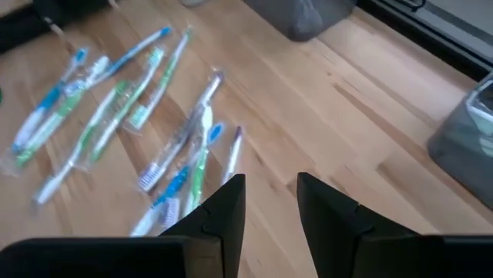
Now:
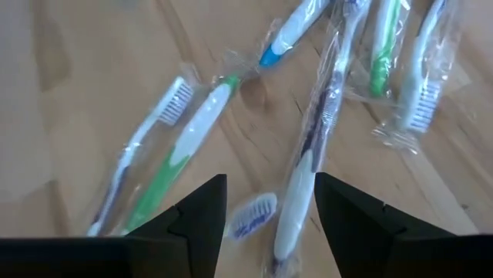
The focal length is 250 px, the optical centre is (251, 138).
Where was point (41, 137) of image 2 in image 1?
out of view
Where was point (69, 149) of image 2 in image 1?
out of view
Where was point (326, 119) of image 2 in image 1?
out of view
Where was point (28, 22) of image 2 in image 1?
out of view
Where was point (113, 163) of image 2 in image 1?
out of view
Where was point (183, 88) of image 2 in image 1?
out of view
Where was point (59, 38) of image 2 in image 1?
out of view
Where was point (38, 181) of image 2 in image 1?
out of view
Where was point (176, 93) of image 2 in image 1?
out of view
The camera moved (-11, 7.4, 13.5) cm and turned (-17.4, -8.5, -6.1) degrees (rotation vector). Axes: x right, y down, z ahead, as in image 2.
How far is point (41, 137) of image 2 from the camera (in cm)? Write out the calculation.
Match in image 1: out of view, so can't triangulate
Estimated depth ≈ 18.6 cm
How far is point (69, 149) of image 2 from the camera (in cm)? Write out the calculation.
Match in image 1: out of view, so can't triangulate
Estimated depth ≈ 17.8 cm
